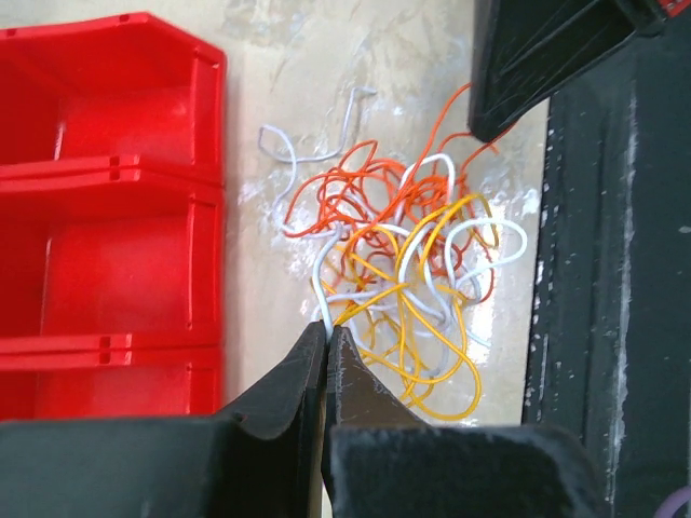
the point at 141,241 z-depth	356 millimetres
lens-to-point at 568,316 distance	314 millimetres
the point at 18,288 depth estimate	330 millimetres
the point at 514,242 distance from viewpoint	330 millimetres
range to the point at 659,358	299 millimetres
